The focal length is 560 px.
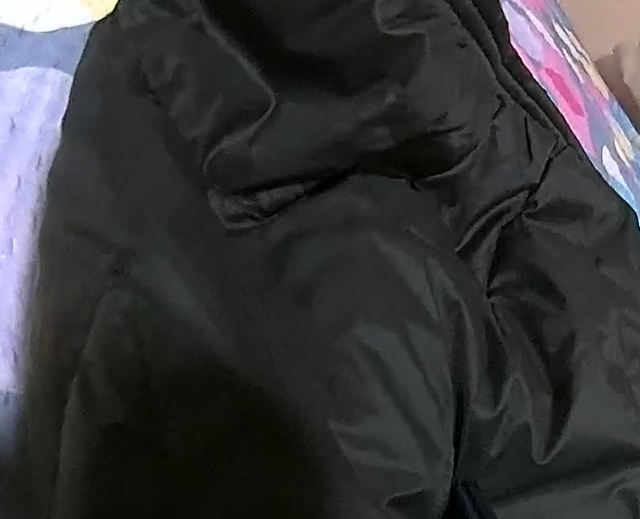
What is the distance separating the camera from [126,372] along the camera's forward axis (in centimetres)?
8.4

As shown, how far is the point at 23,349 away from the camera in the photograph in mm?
95

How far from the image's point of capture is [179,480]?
0.076m

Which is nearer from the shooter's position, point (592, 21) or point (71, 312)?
point (71, 312)

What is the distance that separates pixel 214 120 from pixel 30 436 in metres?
0.082

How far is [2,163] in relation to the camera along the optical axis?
0.107m

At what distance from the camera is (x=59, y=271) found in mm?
96

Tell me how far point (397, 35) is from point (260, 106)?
0.125 feet

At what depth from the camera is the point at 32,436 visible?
8.5cm

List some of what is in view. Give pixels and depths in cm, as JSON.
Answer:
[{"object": "jacket", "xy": [323, 208], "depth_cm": 13.1}]

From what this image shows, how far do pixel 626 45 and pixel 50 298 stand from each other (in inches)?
53.97

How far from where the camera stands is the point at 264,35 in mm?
131

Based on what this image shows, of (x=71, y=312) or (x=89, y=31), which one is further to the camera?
(x=89, y=31)

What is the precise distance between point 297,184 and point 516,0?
2.469ft

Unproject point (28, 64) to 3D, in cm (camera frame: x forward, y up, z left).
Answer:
(12.1, 5.2, 7.2)

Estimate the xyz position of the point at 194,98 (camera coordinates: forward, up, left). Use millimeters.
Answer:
(129, 40, 30)

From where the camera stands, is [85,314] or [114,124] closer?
[85,314]

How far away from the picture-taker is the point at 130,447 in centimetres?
7.8
